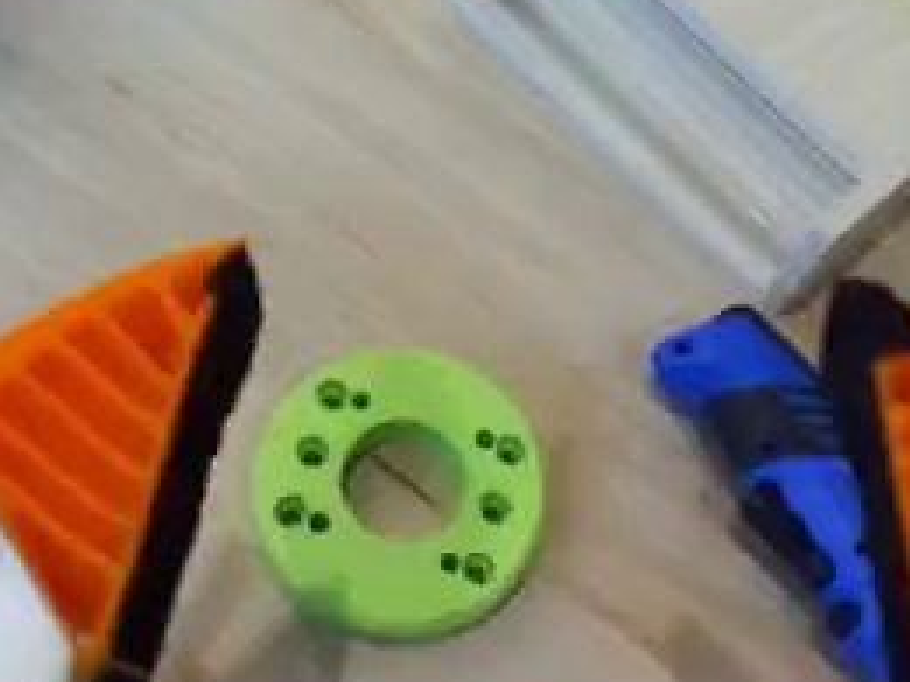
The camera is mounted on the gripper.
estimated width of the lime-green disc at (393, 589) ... 9 centimeters.
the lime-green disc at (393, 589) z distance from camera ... 37 centimeters.
